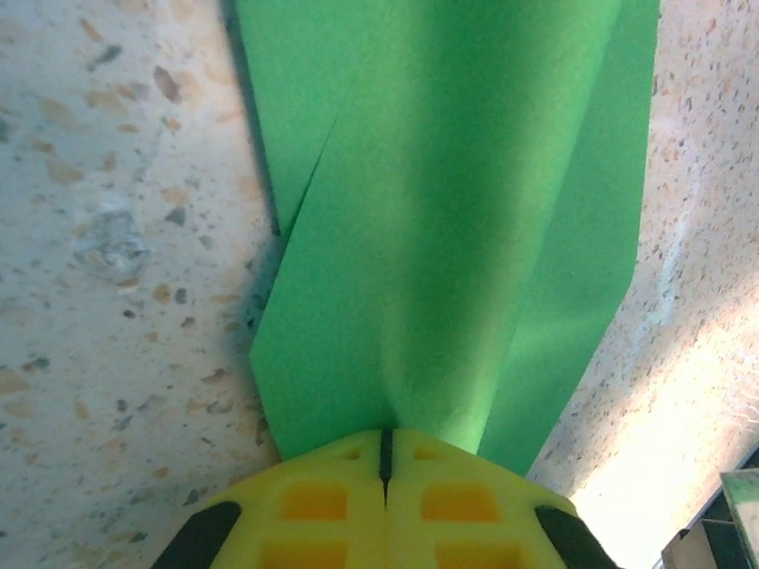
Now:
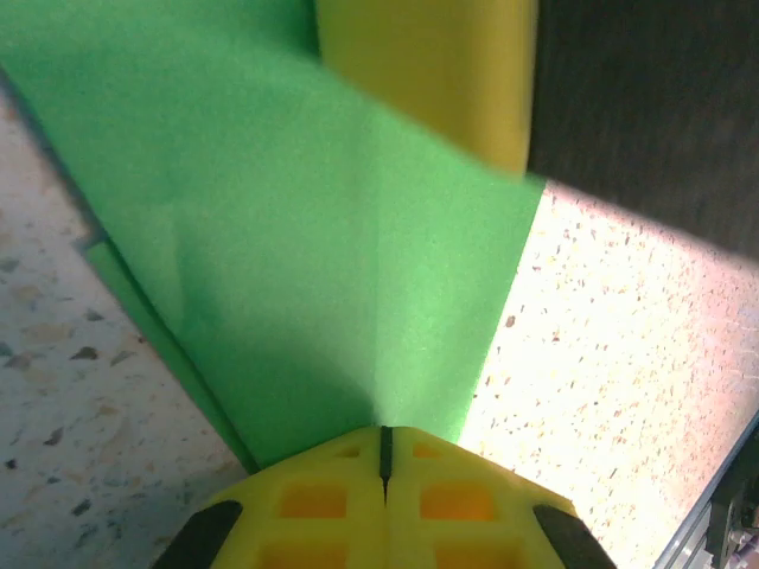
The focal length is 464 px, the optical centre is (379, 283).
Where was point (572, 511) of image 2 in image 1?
on the gripper
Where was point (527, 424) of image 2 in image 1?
hidden
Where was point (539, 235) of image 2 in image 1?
[581, 390]
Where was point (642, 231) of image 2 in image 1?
[662, 361]
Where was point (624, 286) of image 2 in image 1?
[640, 405]
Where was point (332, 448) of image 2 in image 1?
on the gripper
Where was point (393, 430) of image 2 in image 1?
on the gripper
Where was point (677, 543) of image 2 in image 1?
out of view
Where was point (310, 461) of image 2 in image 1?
on the gripper
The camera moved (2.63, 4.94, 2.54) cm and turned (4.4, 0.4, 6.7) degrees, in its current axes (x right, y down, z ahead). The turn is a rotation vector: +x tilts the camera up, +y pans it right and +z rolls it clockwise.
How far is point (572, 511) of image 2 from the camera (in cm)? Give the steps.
In image 1: it moves with the camera, so can't triangulate
Depth by eye ≈ 6.2 cm
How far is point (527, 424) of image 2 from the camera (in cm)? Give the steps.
In image 1: hidden, so can't triangulate
Depth by eye ≈ 13.2 cm
